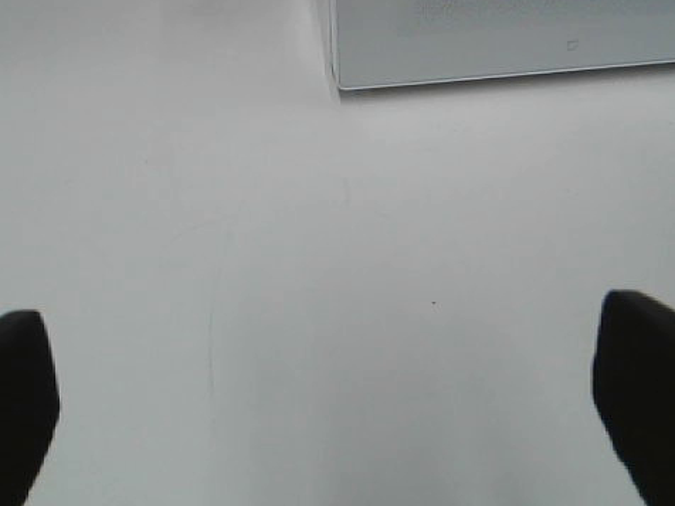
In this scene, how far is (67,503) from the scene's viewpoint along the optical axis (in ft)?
1.216

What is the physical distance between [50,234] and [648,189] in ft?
1.348

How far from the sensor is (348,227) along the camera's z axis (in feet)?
1.554

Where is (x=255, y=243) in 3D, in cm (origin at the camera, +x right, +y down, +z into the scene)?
(-5.5, -0.7, 46.8)

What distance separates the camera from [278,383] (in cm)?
40.7

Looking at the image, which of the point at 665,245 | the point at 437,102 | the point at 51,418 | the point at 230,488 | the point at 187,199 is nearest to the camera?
the point at 51,418

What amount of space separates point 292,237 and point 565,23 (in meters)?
0.252

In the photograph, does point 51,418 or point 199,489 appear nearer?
point 51,418

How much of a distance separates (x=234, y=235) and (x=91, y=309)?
101 millimetres

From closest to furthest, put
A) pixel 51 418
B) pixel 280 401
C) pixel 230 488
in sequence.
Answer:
1. pixel 51 418
2. pixel 230 488
3. pixel 280 401

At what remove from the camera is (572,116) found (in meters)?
0.530

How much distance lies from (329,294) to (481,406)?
4.43 inches

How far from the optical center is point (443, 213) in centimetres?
47.8

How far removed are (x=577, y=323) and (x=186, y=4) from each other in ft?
1.467

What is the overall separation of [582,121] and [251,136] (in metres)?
0.250

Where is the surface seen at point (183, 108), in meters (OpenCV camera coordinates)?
(-0.123, -0.116, 0.551)

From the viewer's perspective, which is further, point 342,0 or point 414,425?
point 342,0

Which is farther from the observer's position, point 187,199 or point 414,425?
point 187,199

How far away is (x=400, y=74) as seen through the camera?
52.6 cm

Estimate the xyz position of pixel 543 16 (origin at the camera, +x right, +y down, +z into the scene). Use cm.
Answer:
(14.8, -17.0, 49.5)

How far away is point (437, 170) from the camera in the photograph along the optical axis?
1.645 feet

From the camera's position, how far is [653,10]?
500mm

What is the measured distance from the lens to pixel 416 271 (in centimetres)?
45.1
